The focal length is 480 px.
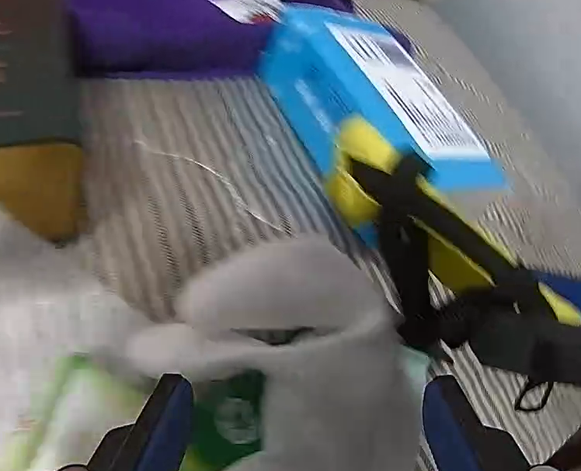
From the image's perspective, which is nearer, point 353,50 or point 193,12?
point 353,50

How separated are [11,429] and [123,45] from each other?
203 mm

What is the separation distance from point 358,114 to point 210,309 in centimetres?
14.5

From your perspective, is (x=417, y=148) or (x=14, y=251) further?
(x=417, y=148)

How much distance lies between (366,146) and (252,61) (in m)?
0.184

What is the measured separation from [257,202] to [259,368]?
0.413 feet

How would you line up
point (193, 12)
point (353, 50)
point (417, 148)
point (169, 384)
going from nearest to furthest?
point (169, 384) < point (417, 148) < point (353, 50) < point (193, 12)

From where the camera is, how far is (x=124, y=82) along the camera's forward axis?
0.262 meters

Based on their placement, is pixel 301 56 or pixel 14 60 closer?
pixel 14 60

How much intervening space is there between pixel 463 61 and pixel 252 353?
523 millimetres

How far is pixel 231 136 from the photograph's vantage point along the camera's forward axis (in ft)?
0.890

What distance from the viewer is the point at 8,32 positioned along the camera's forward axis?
159mm

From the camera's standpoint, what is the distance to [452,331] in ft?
0.448

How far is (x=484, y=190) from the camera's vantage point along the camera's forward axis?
24.3 cm

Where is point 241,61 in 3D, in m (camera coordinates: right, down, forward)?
(-0.032, -0.114, 0.299)

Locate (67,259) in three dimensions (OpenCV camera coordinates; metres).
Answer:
(-0.093, 0.009, 0.184)

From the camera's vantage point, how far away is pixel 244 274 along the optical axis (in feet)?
0.451

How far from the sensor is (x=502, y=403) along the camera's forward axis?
0.785ft

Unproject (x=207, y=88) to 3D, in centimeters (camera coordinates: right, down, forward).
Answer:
(-5.3, -9.4, 29.0)

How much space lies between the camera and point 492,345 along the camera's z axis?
129 mm

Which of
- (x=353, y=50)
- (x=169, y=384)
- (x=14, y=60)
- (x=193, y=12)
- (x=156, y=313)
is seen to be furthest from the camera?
(x=193, y=12)

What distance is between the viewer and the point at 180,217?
0.221 m

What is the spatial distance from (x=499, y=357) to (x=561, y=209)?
0.362 m
